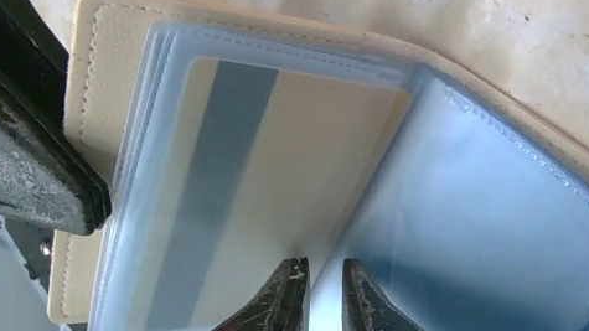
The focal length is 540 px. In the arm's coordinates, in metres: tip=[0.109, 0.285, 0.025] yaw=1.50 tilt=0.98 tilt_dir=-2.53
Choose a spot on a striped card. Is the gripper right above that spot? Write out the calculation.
Striped card: at (225, 186)
Where the gripper would land: (357, 258)
Error right in the picture ≈ -0.005 m
Error up in the picture ≈ 0.026 m
Picture right, in the arm's axes = (cos(yaw), sin(yaw)) = (cos(1.50), sin(1.50)) = (0.071, 0.997)
Picture up, in the arm's axes = (-sin(yaw), cos(yaw)) = (-0.997, 0.071)
Move = error right × picture right + error up × picture up = -0.005 × (0.071, 0.997) + 0.026 × (-0.997, 0.071) = (-0.026, -0.003) m
New position = tip + move = (0.109, 0.285) + (-0.026, -0.003) = (0.083, 0.282) m
Distance to move = √((-0.026)² + (-0.003)²) = 0.026 m
Lined up (within 0.02 m)? 0.026 ≥ 0.02, so no
